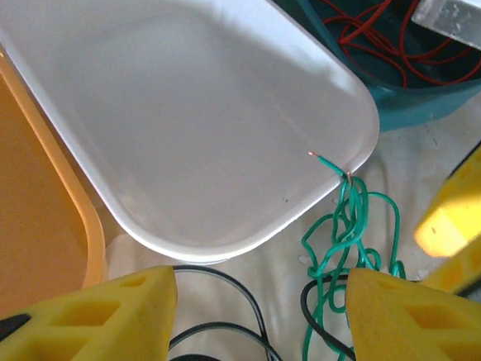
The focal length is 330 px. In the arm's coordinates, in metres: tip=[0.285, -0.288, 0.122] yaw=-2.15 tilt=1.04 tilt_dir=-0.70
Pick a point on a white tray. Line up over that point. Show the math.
White tray: pixel (188, 96)
Spot straight below the gripper: (223, 325)
Offset right in the picture ≈ -0.039 m
Offset up in the picture ≈ 0.162 m
Picture right, in the arm's axes = (cos(yaw), sin(yaw)) = (cos(-2.15), sin(-2.15)) = (-0.547, -0.837)
Picture up, in the arm's axes = (-sin(yaw), cos(yaw)) = (0.837, -0.547)
Move = offset right × picture right + offset up × picture up = -0.039 × (-0.547, -0.837) + 0.162 × (0.837, -0.547) = (0.157, -0.056) m
Target = tip + move = (0.285, -0.288) + (0.157, -0.056) = (0.442, -0.344) m
Length of the move = √(0.157² + (-0.056)²) = 0.167 m
Lined up before the move (within 0.02 m)? 0.167 ≥ 0.02, so no
